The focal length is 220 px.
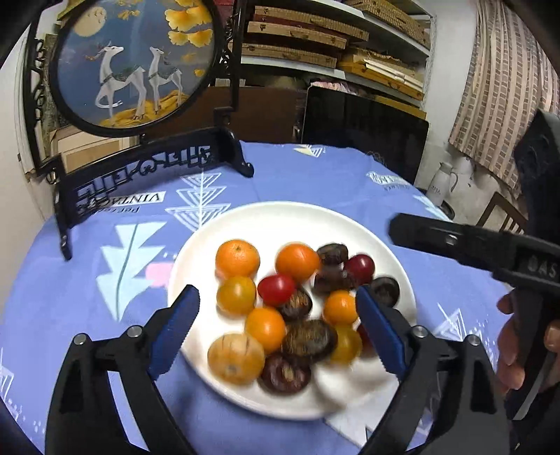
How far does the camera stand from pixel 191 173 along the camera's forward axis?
0.418 meters

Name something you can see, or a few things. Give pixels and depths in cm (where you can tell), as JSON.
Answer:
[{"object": "framed deer screen", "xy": [137, 60]}, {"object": "white plate", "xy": [301, 219], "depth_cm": 29.4}, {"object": "blue patterned tablecloth", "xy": [315, 175], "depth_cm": 46.4}]

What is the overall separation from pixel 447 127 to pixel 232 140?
1.565m

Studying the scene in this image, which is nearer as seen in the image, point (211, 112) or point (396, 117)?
point (211, 112)

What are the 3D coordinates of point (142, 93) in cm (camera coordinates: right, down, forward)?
(-21.4, -21.8, 24.1)

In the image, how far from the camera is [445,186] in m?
1.070

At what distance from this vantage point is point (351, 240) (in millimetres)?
278

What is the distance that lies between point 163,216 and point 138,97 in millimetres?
203

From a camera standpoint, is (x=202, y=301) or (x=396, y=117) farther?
(x=396, y=117)

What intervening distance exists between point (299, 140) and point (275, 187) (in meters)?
0.864

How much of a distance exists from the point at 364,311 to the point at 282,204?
0.711 ft

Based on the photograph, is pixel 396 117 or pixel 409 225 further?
pixel 396 117

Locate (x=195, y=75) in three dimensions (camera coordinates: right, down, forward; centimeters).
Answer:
(-14.4, -27.2, 28.5)

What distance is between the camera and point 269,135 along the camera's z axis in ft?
3.578

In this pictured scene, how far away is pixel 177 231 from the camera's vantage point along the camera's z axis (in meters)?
0.280

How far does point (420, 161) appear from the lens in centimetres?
134.2

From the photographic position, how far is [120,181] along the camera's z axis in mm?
294

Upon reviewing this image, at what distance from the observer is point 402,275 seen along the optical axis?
220 millimetres
